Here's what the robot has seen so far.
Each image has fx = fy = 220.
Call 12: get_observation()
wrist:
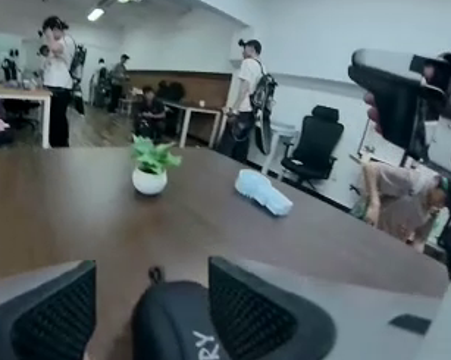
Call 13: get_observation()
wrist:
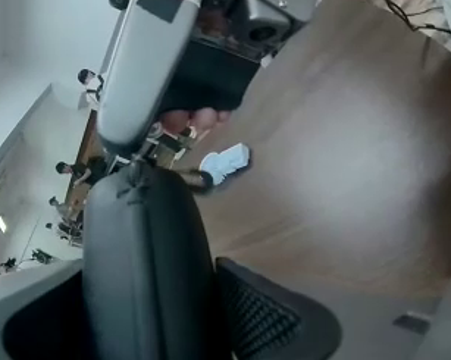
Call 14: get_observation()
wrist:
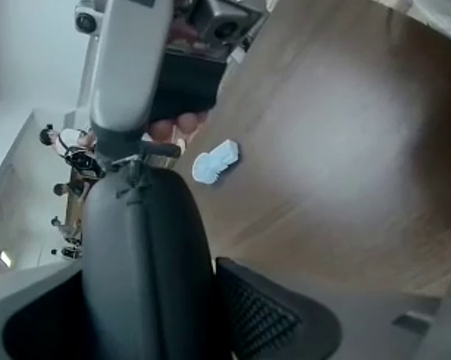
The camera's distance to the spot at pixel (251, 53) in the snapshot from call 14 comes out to 511 mm.
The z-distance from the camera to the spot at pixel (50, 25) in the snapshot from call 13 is 1831 mm.
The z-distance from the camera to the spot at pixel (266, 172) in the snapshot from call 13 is 434 mm.
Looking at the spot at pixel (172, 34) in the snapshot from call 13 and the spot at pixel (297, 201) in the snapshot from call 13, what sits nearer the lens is the spot at pixel (172, 34) in the snapshot from call 13.
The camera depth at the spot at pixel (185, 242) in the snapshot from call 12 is 294 mm.
